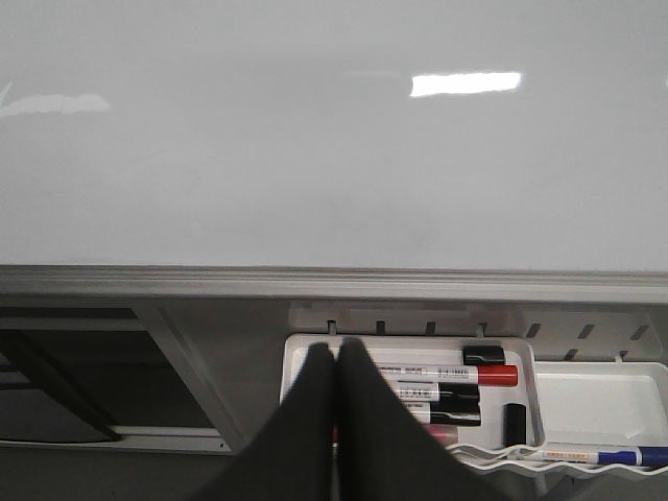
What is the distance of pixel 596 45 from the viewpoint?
0.799ft

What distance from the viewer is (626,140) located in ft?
0.843

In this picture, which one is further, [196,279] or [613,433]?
[613,433]

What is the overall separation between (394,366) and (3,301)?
279 millimetres

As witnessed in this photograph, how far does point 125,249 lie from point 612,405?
0.386 metres

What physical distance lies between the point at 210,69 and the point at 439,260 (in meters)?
0.159

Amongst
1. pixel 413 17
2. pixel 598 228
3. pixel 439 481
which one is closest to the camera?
pixel 439 481

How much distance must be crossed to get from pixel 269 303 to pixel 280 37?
5.98 inches

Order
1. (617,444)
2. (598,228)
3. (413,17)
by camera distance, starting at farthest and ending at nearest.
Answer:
(617,444)
(598,228)
(413,17)

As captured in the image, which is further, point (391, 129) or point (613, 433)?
point (613, 433)

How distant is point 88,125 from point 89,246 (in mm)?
70

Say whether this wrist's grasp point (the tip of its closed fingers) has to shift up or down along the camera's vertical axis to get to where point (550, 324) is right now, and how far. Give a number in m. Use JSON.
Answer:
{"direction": "down", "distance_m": 0.032}

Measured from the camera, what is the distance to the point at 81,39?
0.265 metres

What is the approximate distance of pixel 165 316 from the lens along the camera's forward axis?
394 millimetres

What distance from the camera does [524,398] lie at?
0.390 meters

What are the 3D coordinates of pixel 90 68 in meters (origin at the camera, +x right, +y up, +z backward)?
(-0.129, 0.089, -0.269)

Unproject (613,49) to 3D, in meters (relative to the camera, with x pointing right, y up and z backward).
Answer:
(0.130, 0.090, -0.244)

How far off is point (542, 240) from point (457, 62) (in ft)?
0.345

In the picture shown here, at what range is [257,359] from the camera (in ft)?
1.501

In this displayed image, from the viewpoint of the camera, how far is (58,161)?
28.6 cm

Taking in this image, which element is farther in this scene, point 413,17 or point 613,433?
point 613,433

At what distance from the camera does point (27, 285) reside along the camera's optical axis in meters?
0.308

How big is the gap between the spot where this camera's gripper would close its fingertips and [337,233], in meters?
0.172

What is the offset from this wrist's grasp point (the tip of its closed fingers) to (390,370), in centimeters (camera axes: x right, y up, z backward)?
(4.1, -7.2, -29.0)

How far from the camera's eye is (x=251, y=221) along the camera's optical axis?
288 mm

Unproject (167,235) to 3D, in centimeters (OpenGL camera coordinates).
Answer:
(-9.8, 0.2, -29.5)

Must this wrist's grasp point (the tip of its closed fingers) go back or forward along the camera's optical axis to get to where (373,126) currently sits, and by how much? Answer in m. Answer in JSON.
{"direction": "forward", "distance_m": 0.148}
